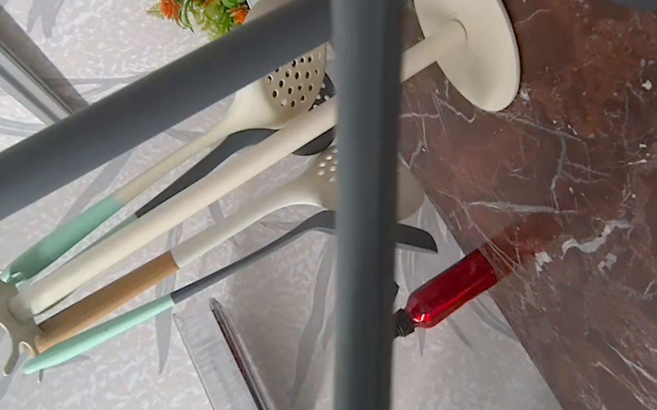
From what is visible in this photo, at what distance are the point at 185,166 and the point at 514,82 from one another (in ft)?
0.857

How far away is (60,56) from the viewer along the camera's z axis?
716 mm

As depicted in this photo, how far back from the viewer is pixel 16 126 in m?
0.781

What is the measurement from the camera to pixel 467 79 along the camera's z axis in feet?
1.597

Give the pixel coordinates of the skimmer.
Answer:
(364,118)

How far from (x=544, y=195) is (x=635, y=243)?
9.7 centimetres

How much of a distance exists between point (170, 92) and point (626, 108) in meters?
0.269

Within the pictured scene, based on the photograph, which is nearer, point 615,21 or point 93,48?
point 615,21

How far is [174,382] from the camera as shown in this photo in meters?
0.819

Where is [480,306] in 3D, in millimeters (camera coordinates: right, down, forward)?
(230, 141, 834)

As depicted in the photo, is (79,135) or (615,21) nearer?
(79,135)

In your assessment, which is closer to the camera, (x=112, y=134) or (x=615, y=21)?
(x=112, y=134)

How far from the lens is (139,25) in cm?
74.5

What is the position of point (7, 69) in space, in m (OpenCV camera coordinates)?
(-0.356, -0.142, 0.636)

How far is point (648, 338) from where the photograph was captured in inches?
17.12

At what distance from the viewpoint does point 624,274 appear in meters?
0.423

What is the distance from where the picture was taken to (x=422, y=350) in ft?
2.697
